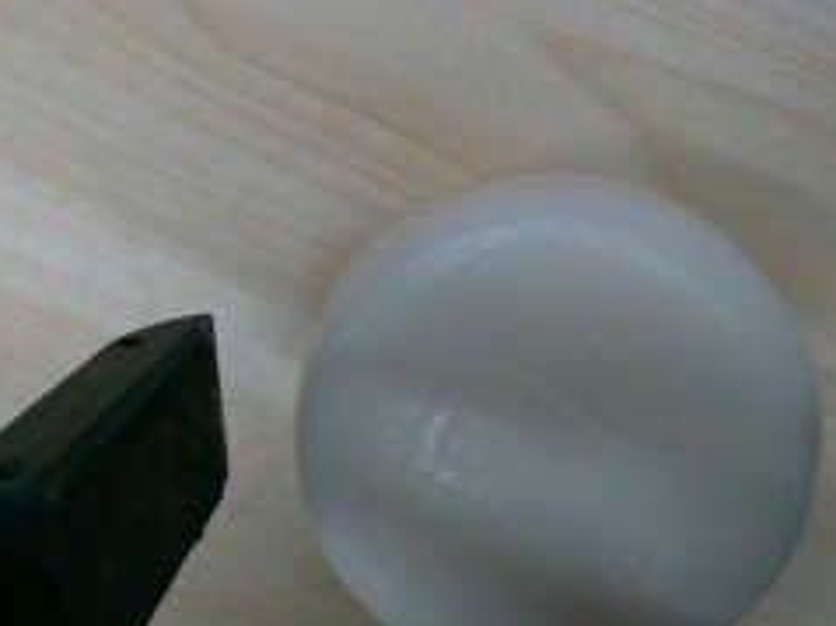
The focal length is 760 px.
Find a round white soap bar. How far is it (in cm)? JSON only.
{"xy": [561, 417], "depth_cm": 8.2}
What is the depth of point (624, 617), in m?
0.086
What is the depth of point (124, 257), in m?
0.123
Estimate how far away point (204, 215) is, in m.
0.121
